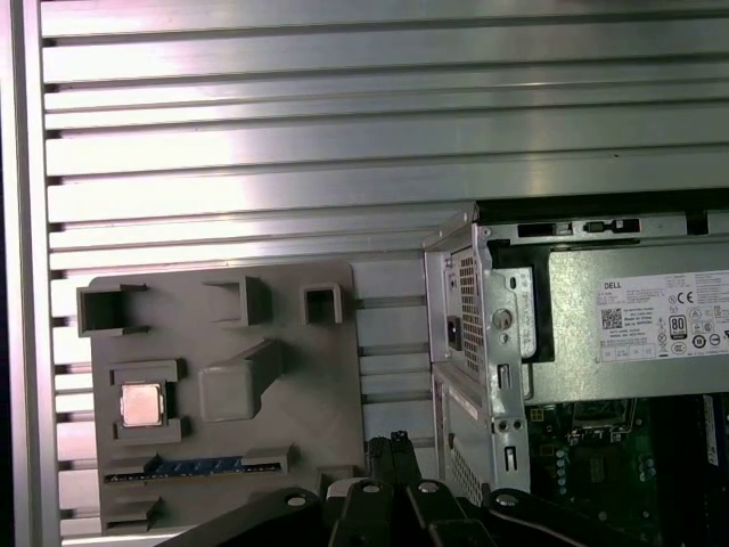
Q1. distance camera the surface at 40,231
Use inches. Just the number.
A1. 14.9

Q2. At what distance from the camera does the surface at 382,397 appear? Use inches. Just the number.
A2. 15.0

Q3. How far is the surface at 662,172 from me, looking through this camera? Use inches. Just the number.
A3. 15.4

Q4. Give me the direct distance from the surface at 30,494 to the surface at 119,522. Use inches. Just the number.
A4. 3.5

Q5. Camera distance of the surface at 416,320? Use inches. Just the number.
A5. 15.0

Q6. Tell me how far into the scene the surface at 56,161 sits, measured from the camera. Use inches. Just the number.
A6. 15.0

